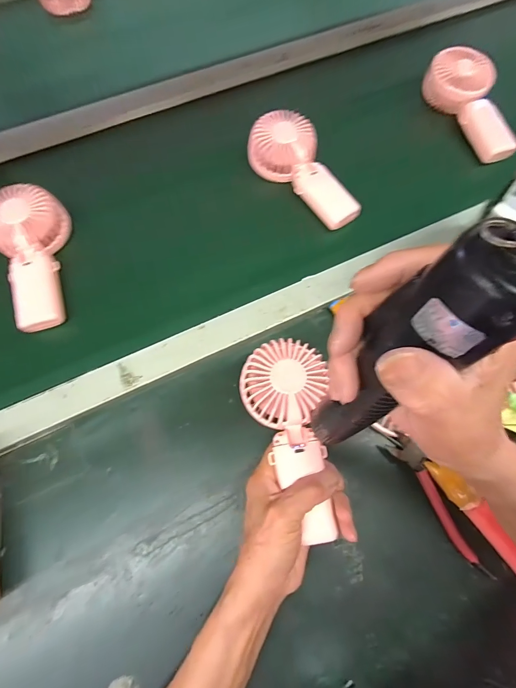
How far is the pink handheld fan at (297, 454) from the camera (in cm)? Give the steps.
Endpoints: (289, 338), (303, 545)
Actual span ≈ 19.3 cm
Span in the image = √((303 − 289)² + (545 − 338)²) = 207 px
Focal length ≈ 340 px
Distance = focal length × actual span ÷ span in the image = 340 × 19.3 ÷ 207 = 31.7 cm
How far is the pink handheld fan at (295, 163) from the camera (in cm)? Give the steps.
Endpoints: (266, 113), (335, 230)
Actual span ≈ 18.3 cm
Span in the image = √((335 − 266)² + (230 − 113)²) = 136 px
Distance = focal length × actual span ÷ span in the image = 340 × 18.3 ÷ 136 = 45.8 cm
